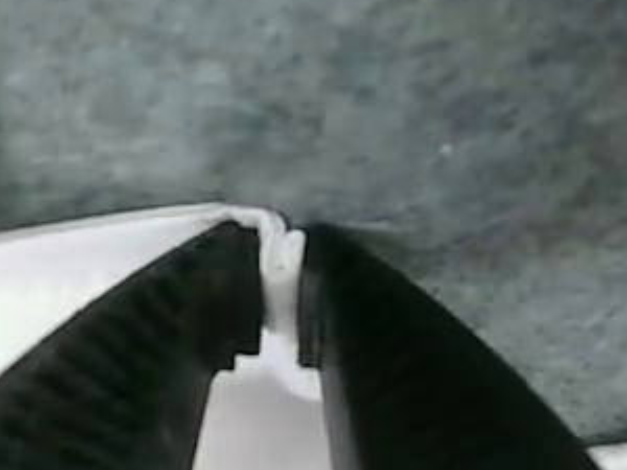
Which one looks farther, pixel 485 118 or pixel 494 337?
pixel 494 337

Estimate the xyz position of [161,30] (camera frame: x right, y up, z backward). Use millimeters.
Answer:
(-16, 21, -96)

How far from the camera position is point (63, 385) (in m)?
0.100

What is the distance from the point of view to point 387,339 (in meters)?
0.107

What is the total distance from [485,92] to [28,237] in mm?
60

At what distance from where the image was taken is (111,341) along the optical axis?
0.348 feet

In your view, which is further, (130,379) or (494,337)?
(494,337)

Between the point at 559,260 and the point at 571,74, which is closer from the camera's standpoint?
the point at 571,74

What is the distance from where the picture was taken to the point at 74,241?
12.1 cm

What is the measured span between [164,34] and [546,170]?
1.84 inches

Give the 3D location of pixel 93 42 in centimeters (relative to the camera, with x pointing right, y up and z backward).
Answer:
(-2.3, 2.0, -9.8)

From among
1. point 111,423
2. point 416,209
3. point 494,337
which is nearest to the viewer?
point 111,423

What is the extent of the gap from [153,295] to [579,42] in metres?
0.056

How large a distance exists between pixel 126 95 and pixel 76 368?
0.030 metres

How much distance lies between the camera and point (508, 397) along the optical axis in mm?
99

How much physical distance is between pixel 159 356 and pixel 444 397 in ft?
0.101

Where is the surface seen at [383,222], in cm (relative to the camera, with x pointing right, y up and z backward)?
(0.9, 0.2, -11.8)

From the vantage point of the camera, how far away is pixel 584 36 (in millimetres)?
95

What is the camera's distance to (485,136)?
10.7 cm

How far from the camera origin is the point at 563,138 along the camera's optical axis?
106mm

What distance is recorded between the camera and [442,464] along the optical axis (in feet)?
0.297

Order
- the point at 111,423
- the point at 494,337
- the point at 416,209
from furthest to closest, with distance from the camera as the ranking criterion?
the point at 494,337 > the point at 416,209 > the point at 111,423
